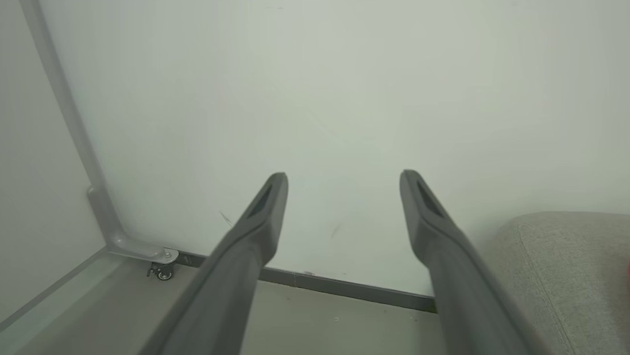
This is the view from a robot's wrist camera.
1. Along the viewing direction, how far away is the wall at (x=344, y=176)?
~51.8 cm
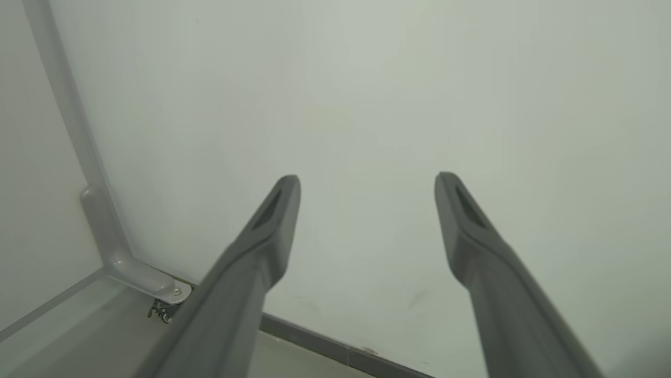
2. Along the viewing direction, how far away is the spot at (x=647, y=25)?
~21.5 cm
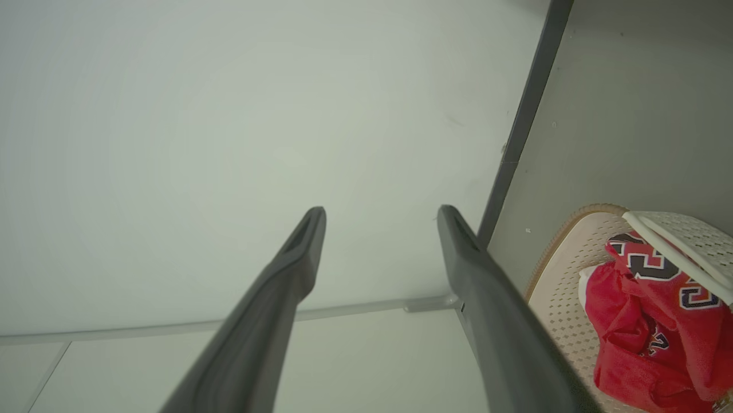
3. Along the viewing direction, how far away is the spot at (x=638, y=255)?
~27.7 cm
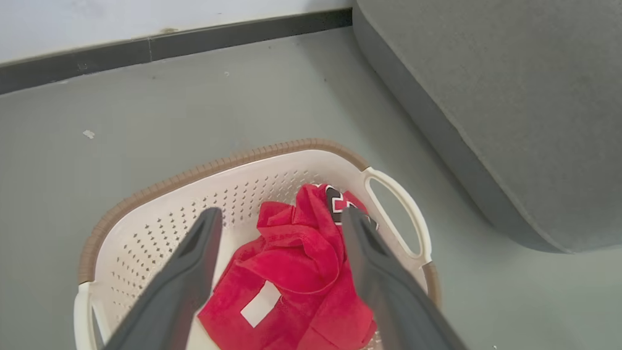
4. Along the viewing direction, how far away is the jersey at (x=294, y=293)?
~31.8 cm
